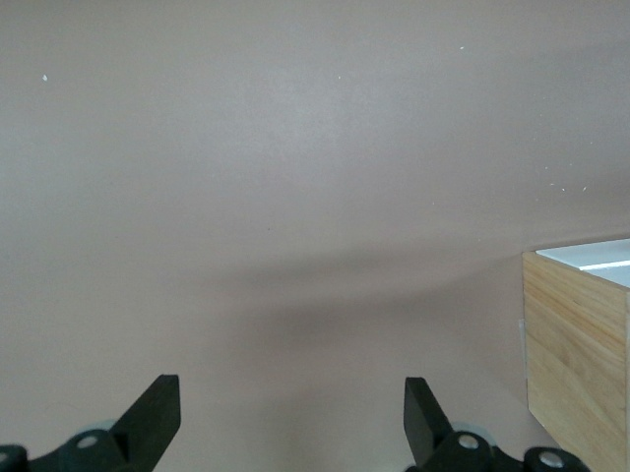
the spot at pixel (533,385) distance from lens - 56.3 centimetres
direct distance the spot at pixel (202,361)–the spot at pixel (42,335) - 24.9 centimetres
the spot at pixel (42,335) depth value - 58.3 centimetres
farther from viewpoint the spot at pixel (593,412) vs the spot at pixel (202,361) - the spot at pixel (202,361)
distance camera to the spot at pixel (142,412) - 12.3 centimetres
proximity winner the spot at pixel (601,393) vs the spot at pixel (454,323) - the spot at pixel (601,393)
3D dist the spot at pixel (454,323) to the spot at pixel (142,412) - 52.2 centimetres
